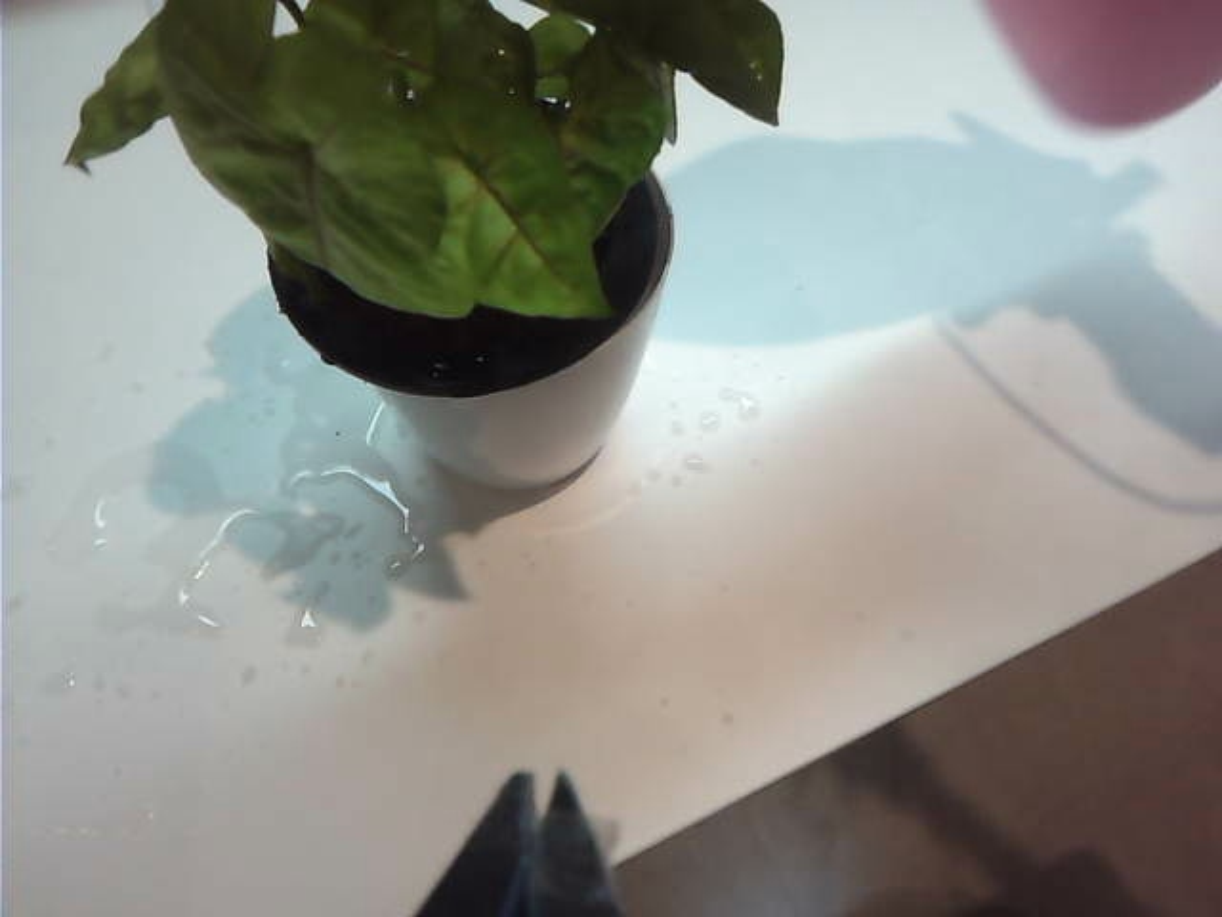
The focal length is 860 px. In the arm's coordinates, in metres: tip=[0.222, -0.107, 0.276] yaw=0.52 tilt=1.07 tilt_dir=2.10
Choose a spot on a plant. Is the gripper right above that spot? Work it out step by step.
Plant: at (375, 138)
Spot straight below the gripper: below the picture
Error right in the picture ≈ -0.039 m
Error up in the picture ≈ 0.117 m
Picture right, in the arm's axes = (cos(yaw), sin(yaw)) = (cos(0.52), sin(0.52)) = (0.868, 0.497)
Picture up, in the arm's axes = (-sin(yaw), cos(yaw)) = (-0.497, 0.868)
Move = error right × picture right + error up × picture up = -0.039 × (0.868, 0.497) + 0.117 × (-0.497, 0.868) = (-0.092, 0.082) m
Goal = tip + move = (0.222, -0.107) + (-0.092, 0.082) = (0.130, -0.025) m
Distance to move = √((-0.092)² + 0.082²) = 0.123 m
Lined up (within 0.02 m)? 0.123 ≥ 0.02, so no
